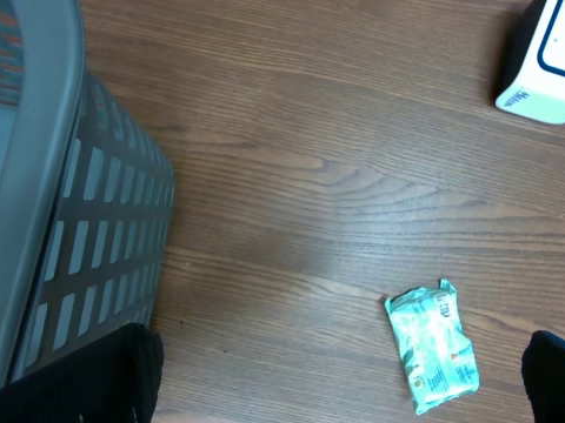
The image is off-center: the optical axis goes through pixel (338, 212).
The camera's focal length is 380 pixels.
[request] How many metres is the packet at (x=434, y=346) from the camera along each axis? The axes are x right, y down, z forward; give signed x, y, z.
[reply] (0.097, 0.135, 0.385)
